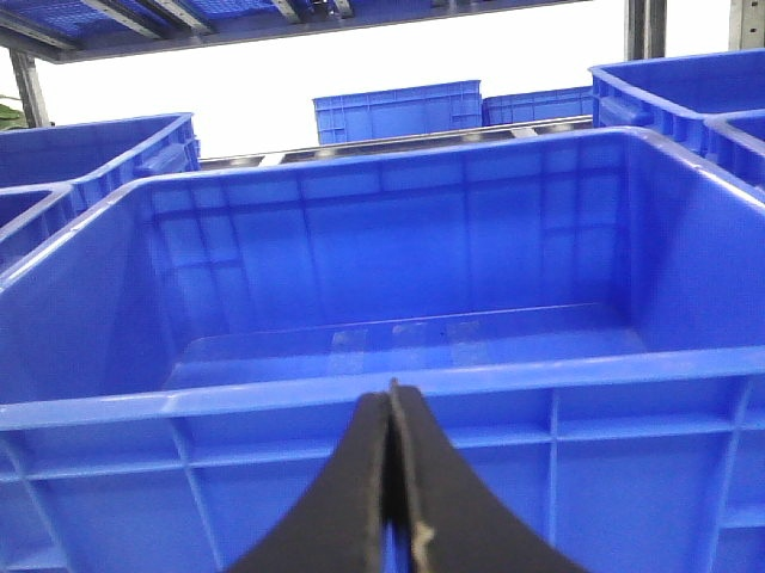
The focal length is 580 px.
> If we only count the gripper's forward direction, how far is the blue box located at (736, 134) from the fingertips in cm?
33.0 cm more.
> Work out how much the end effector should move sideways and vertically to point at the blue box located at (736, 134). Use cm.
Shift it 25.5 cm to the right and 1.6 cm up.
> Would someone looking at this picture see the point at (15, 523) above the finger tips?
No.
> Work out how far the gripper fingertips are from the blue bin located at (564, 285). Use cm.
43.5 cm, roughly.
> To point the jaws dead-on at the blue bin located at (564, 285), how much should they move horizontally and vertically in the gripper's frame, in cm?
To center the blue bin located at (564, 285) on the tool axis, the gripper moves 16.3 cm to the right and 12.3 cm down.
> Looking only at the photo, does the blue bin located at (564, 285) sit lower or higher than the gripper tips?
The blue bin located at (564, 285) is higher in the photo.
